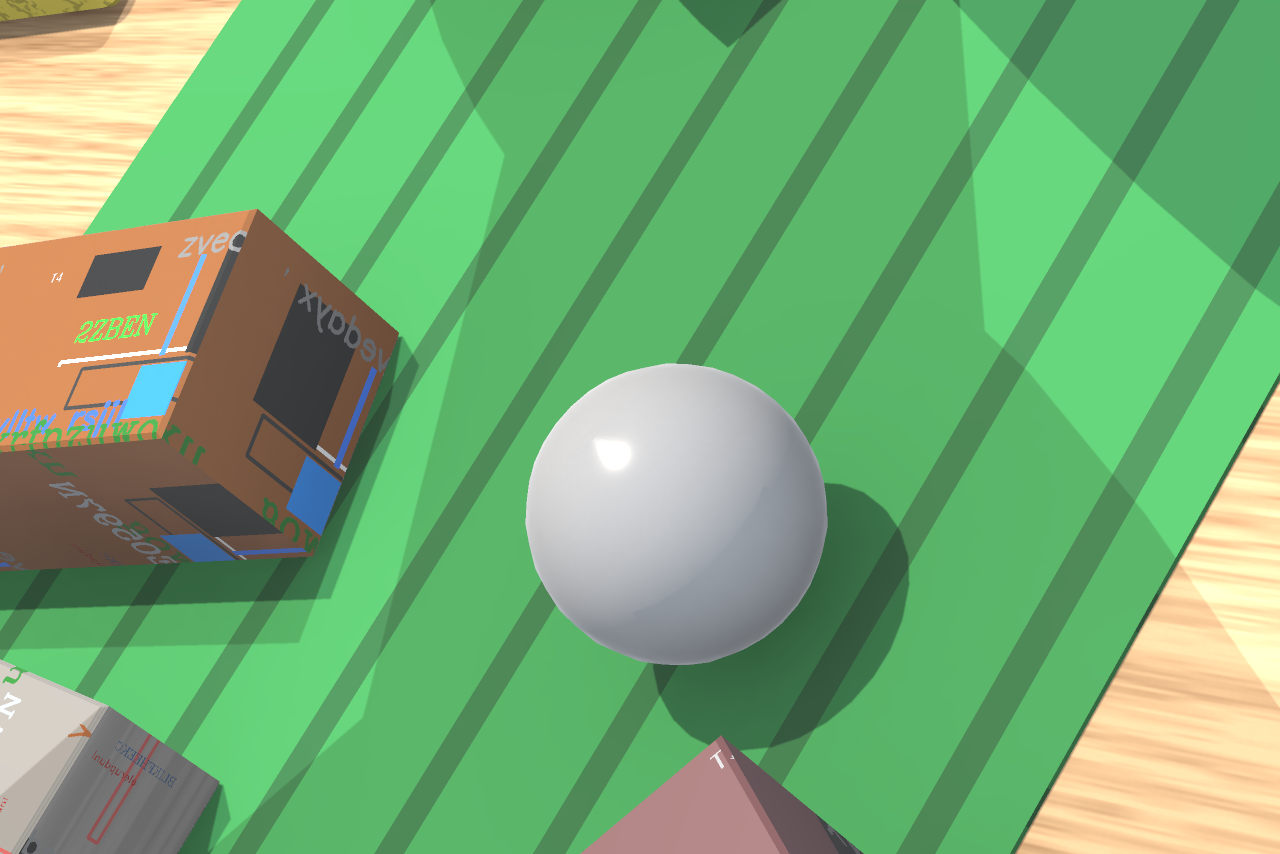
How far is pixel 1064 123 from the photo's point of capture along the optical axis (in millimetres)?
465

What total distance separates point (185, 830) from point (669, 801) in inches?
5.37

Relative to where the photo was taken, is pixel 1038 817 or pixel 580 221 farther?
pixel 580 221

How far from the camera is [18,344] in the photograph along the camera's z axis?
528mm

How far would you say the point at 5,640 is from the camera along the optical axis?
554 millimetres

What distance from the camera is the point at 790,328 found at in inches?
18.76

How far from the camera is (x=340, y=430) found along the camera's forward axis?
521 millimetres

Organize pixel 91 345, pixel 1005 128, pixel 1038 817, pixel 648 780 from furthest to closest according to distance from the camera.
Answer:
pixel 91 345 > pixel 1005 128 > pixel 648 780 > pixel 1038 817

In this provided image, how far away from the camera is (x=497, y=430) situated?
0.505 m

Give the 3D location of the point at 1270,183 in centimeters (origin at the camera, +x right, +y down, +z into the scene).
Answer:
(8.9, -3.4, 43.4)

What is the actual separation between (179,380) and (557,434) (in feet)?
0.296

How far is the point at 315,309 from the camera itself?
51.8 centimetres

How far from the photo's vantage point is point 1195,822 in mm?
385

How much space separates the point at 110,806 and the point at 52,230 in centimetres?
17.6

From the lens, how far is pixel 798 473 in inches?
16.71

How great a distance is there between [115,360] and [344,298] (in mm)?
41

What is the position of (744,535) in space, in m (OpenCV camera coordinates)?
(0.014, 0.015, 0.417)

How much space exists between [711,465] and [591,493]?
1.7 centimetres

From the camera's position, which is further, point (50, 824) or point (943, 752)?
point (50, 824)

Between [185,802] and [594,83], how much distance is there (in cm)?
14.5

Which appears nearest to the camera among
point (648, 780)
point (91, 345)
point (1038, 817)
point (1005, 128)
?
point (1038, 817)

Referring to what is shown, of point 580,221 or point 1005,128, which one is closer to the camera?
point 1005,128

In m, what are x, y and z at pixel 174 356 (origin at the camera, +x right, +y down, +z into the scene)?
(-0.076, -0.011, 0.498)
